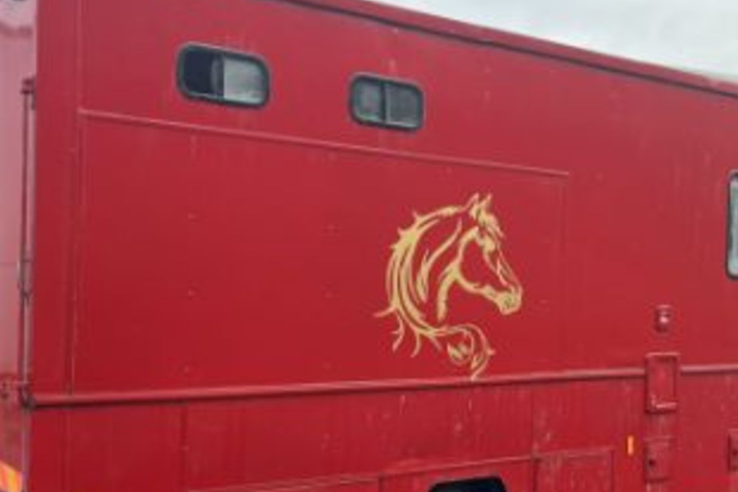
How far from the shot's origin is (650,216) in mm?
6207

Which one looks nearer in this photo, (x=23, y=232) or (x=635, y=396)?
(x=23, y=232)

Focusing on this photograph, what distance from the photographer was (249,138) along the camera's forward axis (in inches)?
185

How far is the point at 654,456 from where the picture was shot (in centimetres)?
616

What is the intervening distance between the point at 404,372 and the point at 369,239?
681 millimetres

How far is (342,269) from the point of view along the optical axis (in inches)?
196

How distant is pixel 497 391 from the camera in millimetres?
5484

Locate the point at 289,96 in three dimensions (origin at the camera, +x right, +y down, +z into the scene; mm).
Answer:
(-359, -680, 4822)

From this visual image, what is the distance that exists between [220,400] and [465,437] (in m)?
1.42

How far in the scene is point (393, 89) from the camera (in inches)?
204

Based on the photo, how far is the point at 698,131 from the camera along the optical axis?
646 cm

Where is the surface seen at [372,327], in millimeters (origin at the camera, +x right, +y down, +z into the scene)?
(15, 393, 5046)

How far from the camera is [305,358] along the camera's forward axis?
15.9 feet

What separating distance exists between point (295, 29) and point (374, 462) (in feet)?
6.82

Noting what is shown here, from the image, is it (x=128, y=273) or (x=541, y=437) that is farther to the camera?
(x=541, y=437)

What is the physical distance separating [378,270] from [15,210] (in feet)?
5.51

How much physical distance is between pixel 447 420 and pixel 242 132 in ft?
5.89

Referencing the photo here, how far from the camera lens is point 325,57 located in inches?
194

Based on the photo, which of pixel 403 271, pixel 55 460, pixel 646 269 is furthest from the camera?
pixel 646 269

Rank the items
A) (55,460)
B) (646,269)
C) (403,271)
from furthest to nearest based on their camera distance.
(646,269) > (403,271) > (55,460)

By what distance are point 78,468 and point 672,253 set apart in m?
3.77

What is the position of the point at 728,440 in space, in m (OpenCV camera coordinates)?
(2.31, 1.25, 6.58)

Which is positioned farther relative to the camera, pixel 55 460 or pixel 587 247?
pixel 587 247
